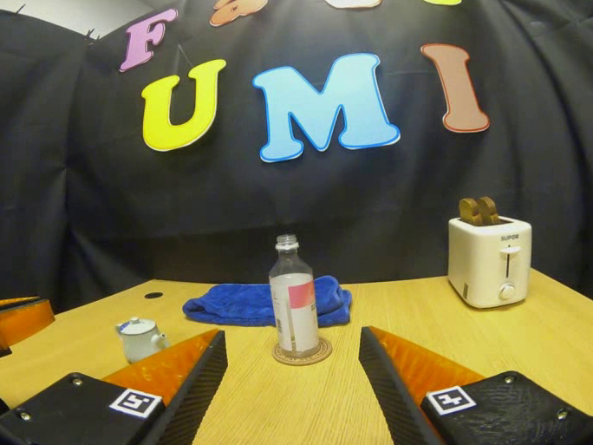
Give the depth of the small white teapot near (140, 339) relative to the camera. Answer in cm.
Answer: 28.8 cm
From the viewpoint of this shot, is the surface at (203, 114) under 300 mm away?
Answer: no
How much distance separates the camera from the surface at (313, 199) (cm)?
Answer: 63.5 cm
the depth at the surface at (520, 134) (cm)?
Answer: 50.3 cm
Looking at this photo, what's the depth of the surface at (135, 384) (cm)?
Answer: 7.6 cm
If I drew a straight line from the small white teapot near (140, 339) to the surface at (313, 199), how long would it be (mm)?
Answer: 484 mm
